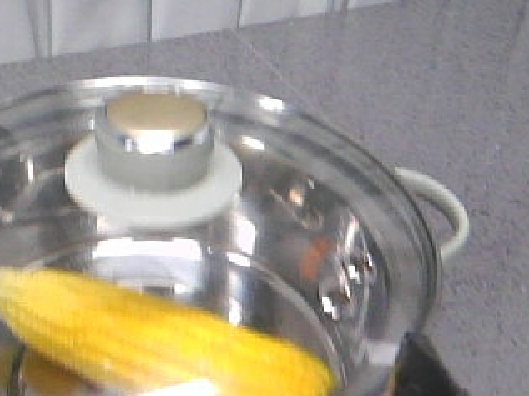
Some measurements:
What does the round lid knob at (154, 136) measure across?
approximately 1.7 in
For this photo, is the corn at (124, 340) or the round lid knob at (154, 136) closer to the camera?
the round lid knob
In the actual world, the corn at (124, 340) is how far from the pot at (202, 194)?
approximately 3.3 in
